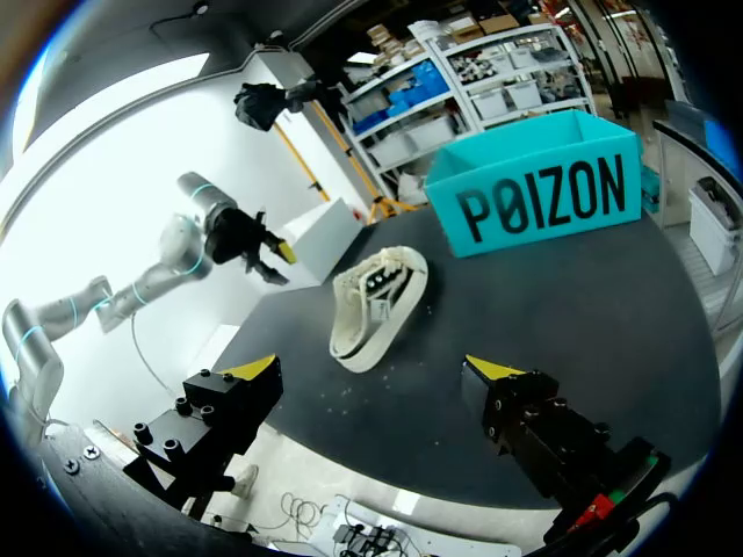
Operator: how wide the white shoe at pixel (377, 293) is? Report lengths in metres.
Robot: 0.134 m.
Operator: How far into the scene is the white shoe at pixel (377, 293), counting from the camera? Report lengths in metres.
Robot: 0.377 m.
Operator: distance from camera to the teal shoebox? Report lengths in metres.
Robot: 0.267 m.
